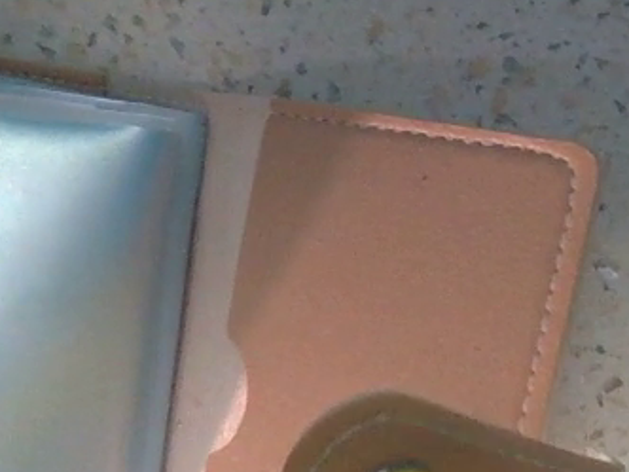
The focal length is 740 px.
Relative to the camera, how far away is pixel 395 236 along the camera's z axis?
0.138m

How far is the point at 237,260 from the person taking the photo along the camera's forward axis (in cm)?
14.8

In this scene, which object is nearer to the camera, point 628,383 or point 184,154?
point 628,383

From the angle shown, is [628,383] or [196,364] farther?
[196,364]

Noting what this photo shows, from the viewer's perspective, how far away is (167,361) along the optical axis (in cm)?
14.9

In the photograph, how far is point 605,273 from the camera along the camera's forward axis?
126 mm

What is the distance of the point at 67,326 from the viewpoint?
14.9 cm

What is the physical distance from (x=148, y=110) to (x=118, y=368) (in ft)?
0.165

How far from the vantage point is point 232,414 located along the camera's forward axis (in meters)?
0.147

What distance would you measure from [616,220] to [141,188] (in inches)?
3.50

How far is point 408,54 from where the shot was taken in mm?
137

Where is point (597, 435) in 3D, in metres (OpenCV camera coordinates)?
(0.051, 0.036, 0.126)

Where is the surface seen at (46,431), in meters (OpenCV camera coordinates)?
(-0.052, 0.038, 0.151)

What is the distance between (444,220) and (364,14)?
4.0 centimetres

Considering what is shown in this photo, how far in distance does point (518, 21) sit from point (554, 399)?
6.8 cm

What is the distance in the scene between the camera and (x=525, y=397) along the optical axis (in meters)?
0.130

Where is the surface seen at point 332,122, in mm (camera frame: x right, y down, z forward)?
(4, -21, 142)

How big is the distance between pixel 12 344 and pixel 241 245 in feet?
0.157

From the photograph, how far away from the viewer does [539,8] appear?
0.422 feet

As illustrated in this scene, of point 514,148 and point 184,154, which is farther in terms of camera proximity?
point 184,154
